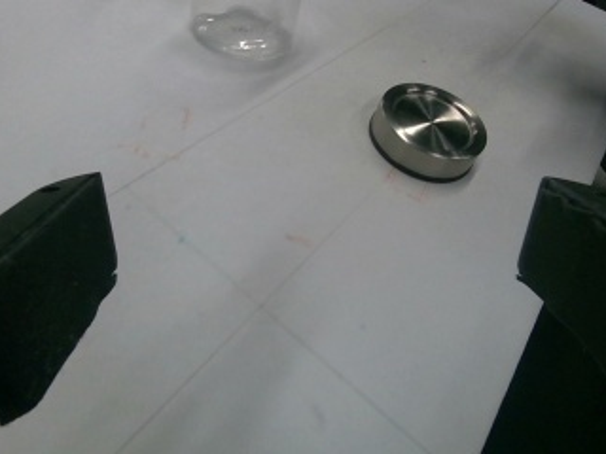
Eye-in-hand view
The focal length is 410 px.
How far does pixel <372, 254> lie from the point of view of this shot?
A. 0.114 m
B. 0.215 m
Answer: B
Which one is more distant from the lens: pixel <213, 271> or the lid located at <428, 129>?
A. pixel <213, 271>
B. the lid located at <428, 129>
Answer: B
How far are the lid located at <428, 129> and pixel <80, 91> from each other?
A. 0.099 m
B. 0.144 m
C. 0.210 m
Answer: C
